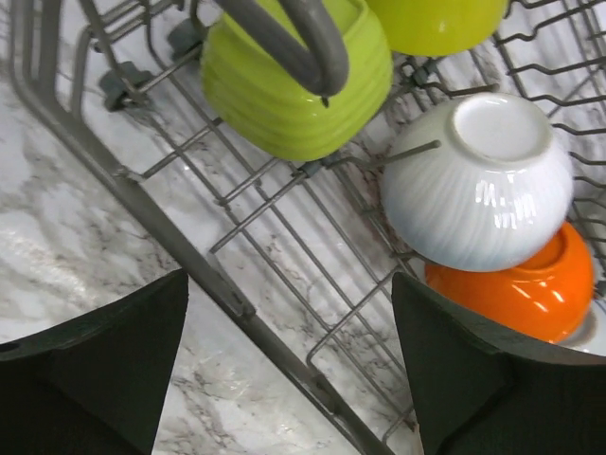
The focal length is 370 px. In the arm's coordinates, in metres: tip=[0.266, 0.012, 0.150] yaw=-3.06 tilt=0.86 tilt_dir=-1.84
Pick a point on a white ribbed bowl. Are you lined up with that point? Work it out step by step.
White ribbed bowl: pixel (476, 203)
Going straight down, the gripper lands at: (228, 242)
Error right in the picture ≈ 0.109 m
Error up in the picture ≈ 0.030 m
Picture right, in the arm's axes = (cos(yaw), sin(yaw)) = (cos(-3.06), sin(-3.06)) = (-0.997, -0.082)
Picture up, in the arm's axes = (-sin(yaw), cos(yaw)) = (0.082, -0.997)
Move = error right × picture right + error up × picture up = 0.109 × (-0.997, -0.082) + 0.030 × (0.082, -0.997) = (-0.106, -0.039) m
New position = tip + move = (0.266, 0.012) + (-0.106, -0.039) = (0.160, -0.027) m
Length of the move = √((-0.106)² + (-0.039)²) = 0.113 m
Lined up (within 0.02 m)? 0.113 ≥ 0.02, so no
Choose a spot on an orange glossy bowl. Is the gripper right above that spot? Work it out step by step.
Orange glossy bowl: pixel (540, 298)
Going straight down, the gripper lands at: (228, 242)
Error right in the picture ≈ 0.173 m
Error up in the picture ≈ -0.030 m
Picture right, in the arm's axes = (cos(yaw), sin(yaw)) = (cos(-3.06), sin(-3.06)) = (-0.997, -0.082)
Picture up, in the arm's axes = (-sin(yaw), cos(yaw)) = (0.082, -0.997)
Move = error right × picture right + error up × picture up = 0.173 × (-0.997, -0.082) + (-0.030) × (0.082, -0.997) = (-0.175, 0.016) m
New position = tip + move = (0.266, 0.012) + (-0.175, 0.016) = (0.091, 0.028) m
Length of the move = √((-0.175)² + 0.016²) = 0.176 m
Lined up (within 0.02 m)? 0.176 ≥ 0.02, so no
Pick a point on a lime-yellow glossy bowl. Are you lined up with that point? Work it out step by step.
Lime-yellow glossy bowl: pixel (287, 120)
Going straight down, the gripper lands at: (228, 242)
Error right in the picture ≈ 0.015 m
Error up in the picture ≈ 0.072 m
Picture right, in the arm's axes = (cos(yaw), sin(yaw)) = (cos(-3.06), sin(-3.06)) = (-0.997, -0.082)
Picture up, in the arm's axes = (-sin(yaw), cos(yaw)) = (0.082, -0.997)
Move = error right × picture right + error up × picture up = 0.015 × (-0.997, -0.082) + 0.072 × (0.082, -0.997) = (-0.009, -0.073) m
New position = tip + move = (0.266, 0.012) + (-0.009, -0.073) = (0.257, -0.061) m
Length of the move = √((-0.009)² + (-0.073)²) = 0.074 m
Lined up (within 0.02 m)? 0.074 ≥ 0.02, so no
